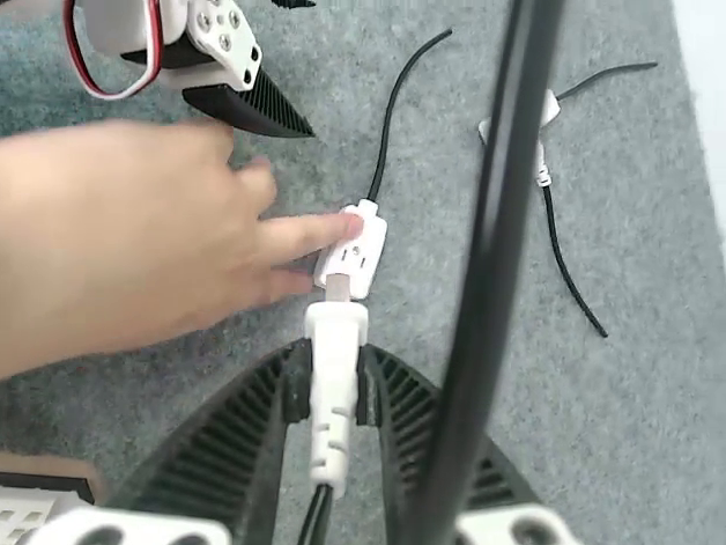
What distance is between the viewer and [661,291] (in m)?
0.408

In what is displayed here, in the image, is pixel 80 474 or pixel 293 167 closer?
pixel 80 474

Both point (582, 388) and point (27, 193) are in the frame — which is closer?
point (27, 193)

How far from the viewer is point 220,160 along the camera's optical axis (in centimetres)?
19.8

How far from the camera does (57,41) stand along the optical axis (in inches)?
10.15

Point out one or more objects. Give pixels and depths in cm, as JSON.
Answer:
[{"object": "white socket", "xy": [354, 253], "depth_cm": 29.5}, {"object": "white plug", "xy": [332, 397], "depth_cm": 13.1}]

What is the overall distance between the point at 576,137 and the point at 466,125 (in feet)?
0.311

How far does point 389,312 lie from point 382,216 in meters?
0.059

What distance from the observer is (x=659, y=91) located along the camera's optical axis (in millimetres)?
415

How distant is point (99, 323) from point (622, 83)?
1.315 ft

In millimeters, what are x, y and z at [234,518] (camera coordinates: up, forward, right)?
(-38, 80, -20)

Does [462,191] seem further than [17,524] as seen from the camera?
Yes

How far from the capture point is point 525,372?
1.166 ft

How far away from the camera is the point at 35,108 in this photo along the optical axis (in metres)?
0.253

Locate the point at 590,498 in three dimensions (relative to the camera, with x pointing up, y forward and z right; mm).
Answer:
(-163, 374, 164)

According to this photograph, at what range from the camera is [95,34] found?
179 millimetres

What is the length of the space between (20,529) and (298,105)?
24.8cm

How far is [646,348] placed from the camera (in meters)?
0.400
